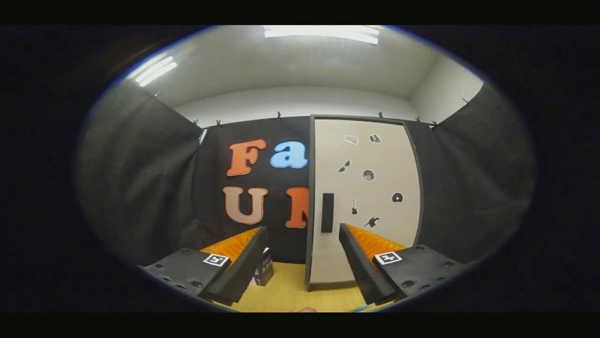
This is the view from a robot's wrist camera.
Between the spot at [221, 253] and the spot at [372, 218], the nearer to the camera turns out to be the spot at [221, 253].
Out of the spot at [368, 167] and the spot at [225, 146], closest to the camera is the spot at [368, 167].
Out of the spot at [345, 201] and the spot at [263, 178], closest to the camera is the spot at [345, 201].
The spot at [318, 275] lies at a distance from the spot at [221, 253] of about 51.5 cm.
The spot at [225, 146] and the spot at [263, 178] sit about 47.8 cm from each other.
